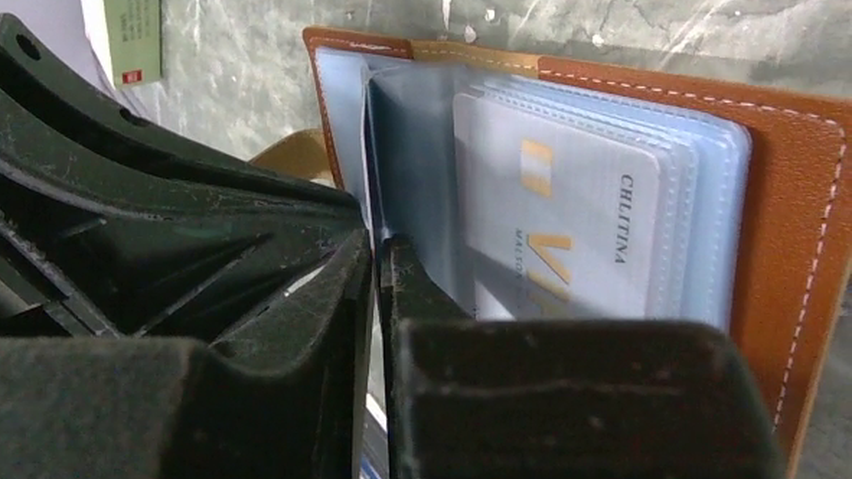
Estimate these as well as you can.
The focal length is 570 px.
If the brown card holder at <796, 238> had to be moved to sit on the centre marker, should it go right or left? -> left
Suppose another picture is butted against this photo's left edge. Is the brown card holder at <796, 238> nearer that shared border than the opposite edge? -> no
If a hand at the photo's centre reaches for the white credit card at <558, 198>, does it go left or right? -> right
